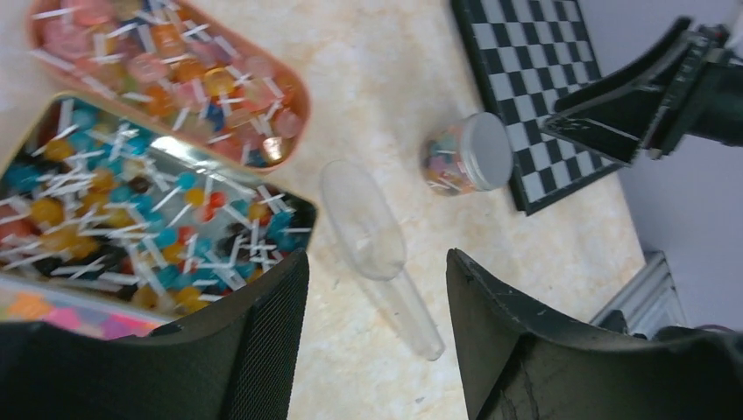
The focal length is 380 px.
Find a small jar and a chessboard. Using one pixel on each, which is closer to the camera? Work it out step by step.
Small jar: pixel (465, 152), depth ≈ 38.7 cm
Chessboard: pixel (525, 35), depth ≈ 56.0 cm
Comparison: 38.7 < 56.0
Closer to the camera: small jar
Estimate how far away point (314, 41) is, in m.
0.391
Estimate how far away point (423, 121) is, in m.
0.455
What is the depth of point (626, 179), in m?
0.719
